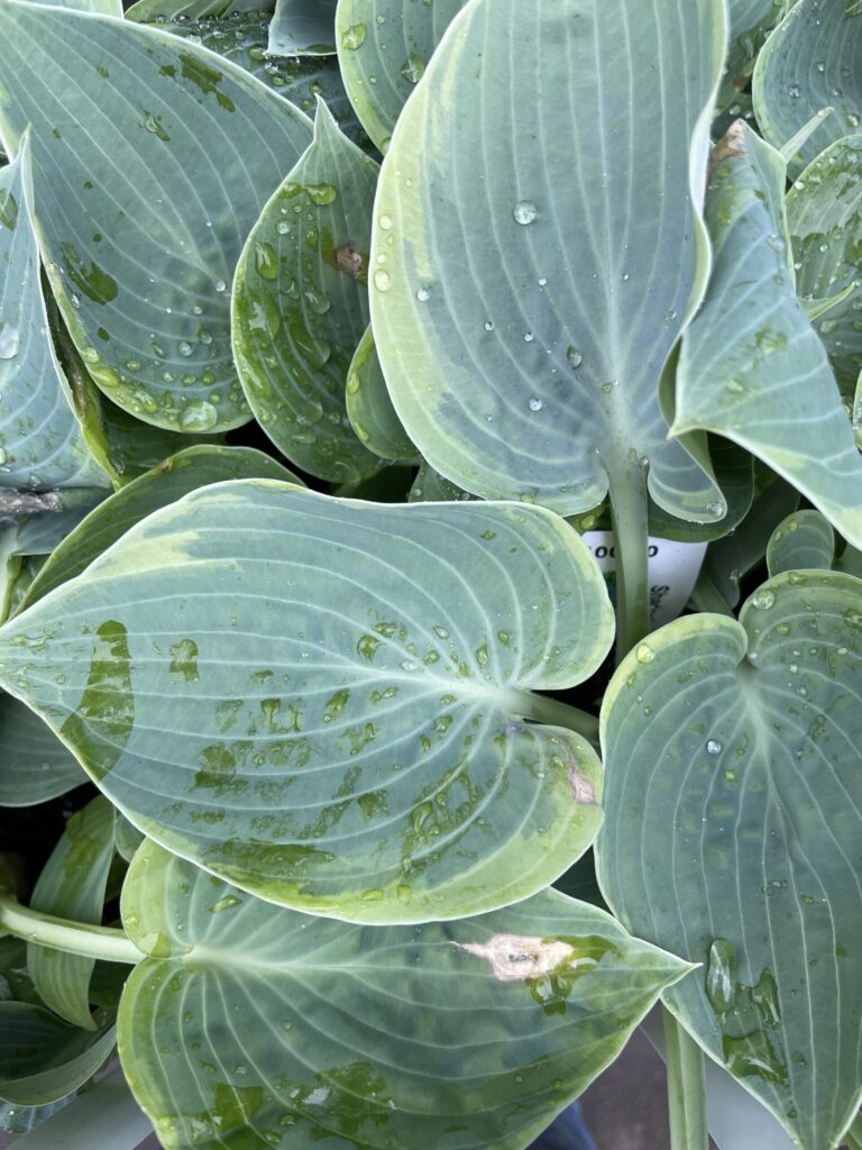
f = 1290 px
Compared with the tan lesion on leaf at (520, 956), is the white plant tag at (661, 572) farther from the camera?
yes

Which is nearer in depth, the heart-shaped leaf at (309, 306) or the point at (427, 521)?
point at (427, 521)

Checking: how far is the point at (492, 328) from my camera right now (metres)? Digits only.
0.268

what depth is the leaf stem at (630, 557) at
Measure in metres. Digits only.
0.301

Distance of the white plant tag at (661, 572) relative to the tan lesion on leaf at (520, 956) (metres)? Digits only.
0.101

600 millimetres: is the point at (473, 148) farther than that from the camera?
no

